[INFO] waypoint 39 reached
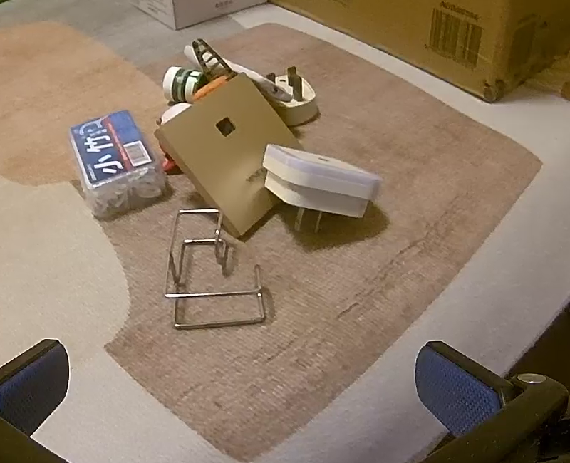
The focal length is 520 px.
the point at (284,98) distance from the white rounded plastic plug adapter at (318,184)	115mm
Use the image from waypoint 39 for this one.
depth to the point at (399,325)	303mm
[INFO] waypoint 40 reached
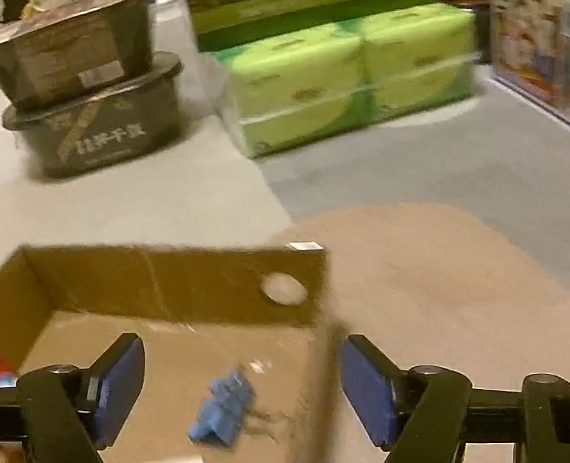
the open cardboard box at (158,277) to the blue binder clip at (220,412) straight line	98mm
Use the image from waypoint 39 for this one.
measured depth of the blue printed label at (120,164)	354mm
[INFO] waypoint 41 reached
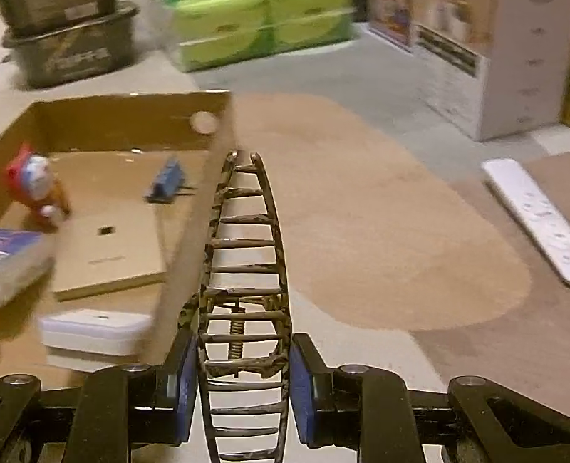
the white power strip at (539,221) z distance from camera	400mm
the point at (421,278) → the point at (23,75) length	640mm
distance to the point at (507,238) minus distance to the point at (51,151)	-124mm
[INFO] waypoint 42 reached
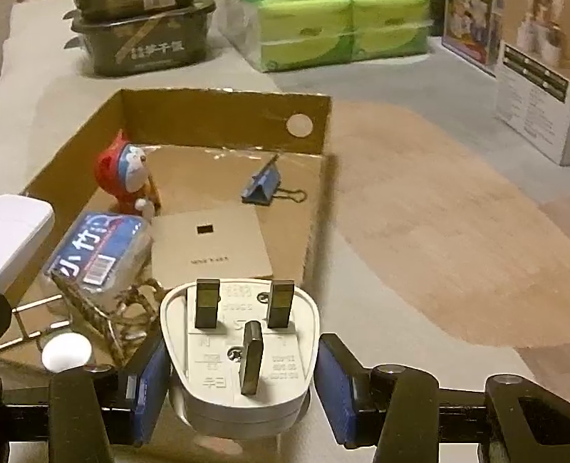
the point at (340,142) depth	544mm
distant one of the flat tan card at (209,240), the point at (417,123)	the point at (417,123)
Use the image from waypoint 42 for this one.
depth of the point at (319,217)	443mm
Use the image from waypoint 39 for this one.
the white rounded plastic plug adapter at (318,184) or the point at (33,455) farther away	the white rounded plastic plug adapter at (318,184)
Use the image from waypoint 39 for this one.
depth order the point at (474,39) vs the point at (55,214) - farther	the point at (474,39)
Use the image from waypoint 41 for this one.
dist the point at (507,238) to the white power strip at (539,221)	31mm
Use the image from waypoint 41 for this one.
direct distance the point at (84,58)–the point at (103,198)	334mm
